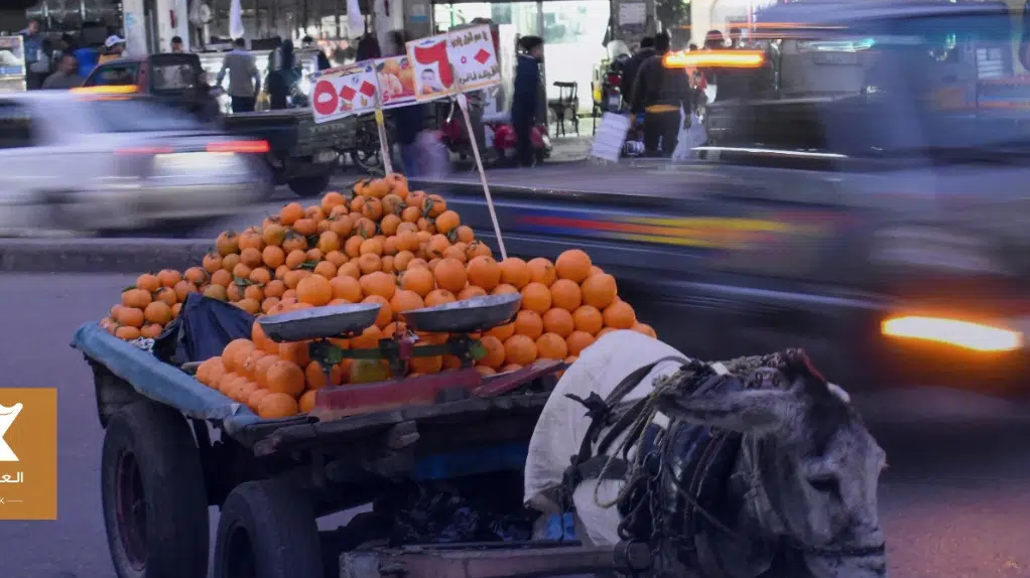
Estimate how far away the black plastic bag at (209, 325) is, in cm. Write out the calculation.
Edges: (157, 338), (248, 338)
Actual span ≈ 32.9 cm
Span in pixels = 248 − 157 = 91 px
Focal length ≈ 1880 px
Depth = focal length × actual span ÷ span in pixels = 1880 × 32.9 ÷ 91 = 679.7 cm
